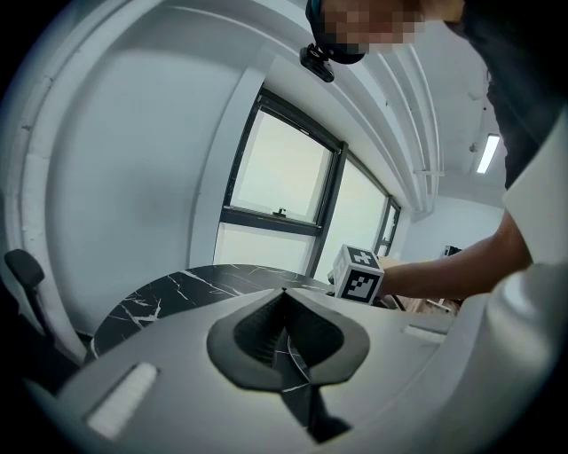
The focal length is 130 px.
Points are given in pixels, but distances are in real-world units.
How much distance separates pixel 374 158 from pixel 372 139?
0.31 meters

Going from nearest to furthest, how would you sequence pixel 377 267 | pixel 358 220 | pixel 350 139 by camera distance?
1. pixel 377 267
2. pixel 350 139
3. pixel 358 220

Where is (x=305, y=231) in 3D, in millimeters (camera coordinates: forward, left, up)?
(1126, -192, -65)

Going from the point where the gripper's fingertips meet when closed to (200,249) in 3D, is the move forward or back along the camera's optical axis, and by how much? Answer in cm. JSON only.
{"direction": "forward", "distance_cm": 35.9}

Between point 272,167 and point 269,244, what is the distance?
0.58 metres

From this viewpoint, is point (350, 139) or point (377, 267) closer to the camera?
point (377, 267)

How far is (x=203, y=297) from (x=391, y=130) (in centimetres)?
177.9

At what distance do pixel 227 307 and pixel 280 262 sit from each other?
43.15 inches

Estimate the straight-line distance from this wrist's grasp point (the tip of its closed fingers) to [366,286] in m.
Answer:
0.16

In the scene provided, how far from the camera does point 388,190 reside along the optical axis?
1.88 meters

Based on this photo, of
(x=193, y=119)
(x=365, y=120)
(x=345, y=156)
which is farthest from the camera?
(x=345, y=156)

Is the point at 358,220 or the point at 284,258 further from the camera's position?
the point at 358,220

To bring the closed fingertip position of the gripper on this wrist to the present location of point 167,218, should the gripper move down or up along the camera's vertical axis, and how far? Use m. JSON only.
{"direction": "up", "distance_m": 0.073}

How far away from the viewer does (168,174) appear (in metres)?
0.36

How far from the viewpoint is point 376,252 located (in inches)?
83.37

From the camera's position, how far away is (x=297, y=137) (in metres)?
0.94

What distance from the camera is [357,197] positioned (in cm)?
150.4

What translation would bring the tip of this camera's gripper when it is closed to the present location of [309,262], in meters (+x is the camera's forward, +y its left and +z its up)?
(1.141, -0.243, -0.313)

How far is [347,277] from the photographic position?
0.19 meters

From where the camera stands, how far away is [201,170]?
0.41m

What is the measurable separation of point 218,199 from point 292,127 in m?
0.78

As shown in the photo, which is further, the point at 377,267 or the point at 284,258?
the point at 284,258

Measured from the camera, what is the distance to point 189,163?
38.7 centimetres

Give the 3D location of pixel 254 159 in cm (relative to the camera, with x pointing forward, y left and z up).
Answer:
(84.1, 19.6, 44.1)

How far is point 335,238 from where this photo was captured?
1.45 metres

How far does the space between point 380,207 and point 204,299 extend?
2.54 m

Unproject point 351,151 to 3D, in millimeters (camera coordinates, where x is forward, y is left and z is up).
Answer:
(1218, -713, 772)
